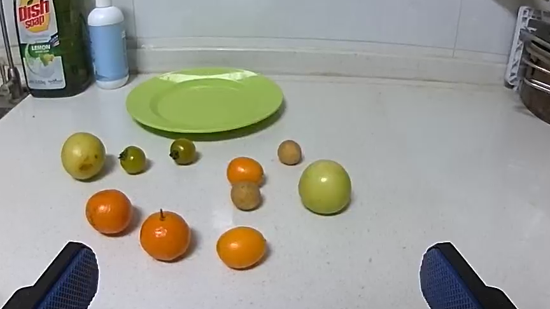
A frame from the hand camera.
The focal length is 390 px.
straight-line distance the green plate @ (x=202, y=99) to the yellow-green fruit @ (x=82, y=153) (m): 0.23
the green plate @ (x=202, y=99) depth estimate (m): 0.57
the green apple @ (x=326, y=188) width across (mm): 47
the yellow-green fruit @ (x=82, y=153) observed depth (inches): 15
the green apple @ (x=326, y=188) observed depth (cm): 34
